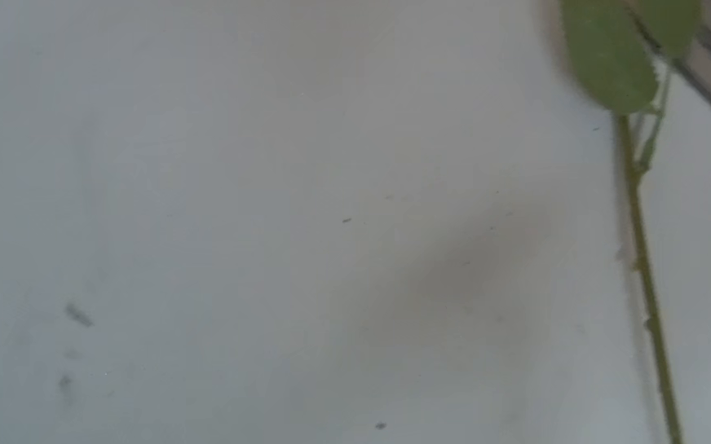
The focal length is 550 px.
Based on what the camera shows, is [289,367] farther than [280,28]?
No

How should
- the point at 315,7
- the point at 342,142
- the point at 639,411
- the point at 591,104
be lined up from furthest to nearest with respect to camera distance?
the point at 315,7, the point at 342,142, the point at 591,104, the point at 639,411

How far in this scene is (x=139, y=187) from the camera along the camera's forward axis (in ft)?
0.80

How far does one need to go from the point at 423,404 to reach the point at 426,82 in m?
0.11

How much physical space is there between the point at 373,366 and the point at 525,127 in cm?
9.7

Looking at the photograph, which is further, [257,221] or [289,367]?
[257,221]

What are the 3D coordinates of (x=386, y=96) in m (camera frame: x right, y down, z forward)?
(0.014, -0.045, 0.220)

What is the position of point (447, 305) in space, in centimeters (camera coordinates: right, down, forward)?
(3.2, 2.7, 18.8)

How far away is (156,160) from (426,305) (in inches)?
4.78

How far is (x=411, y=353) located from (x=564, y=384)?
5.3 cm

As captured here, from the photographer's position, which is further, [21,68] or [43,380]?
[21,68]

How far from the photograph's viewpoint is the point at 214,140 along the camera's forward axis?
239 mm

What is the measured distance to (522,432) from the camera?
16.7 cm

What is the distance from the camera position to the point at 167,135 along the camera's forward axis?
247 millimetres

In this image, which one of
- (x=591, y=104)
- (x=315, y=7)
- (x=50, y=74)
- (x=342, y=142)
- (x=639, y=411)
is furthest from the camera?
(x=50, y=74)

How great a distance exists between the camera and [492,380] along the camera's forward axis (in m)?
0.17

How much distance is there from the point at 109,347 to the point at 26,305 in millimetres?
38

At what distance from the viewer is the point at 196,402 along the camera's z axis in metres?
0.21

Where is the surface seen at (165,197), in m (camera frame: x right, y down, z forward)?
(-0.067, -0.008, 0.238)

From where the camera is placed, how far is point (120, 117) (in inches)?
10.09

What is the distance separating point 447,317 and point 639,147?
0.09 meters

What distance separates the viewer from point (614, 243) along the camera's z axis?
173mm

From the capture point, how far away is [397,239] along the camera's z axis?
7.92 inches
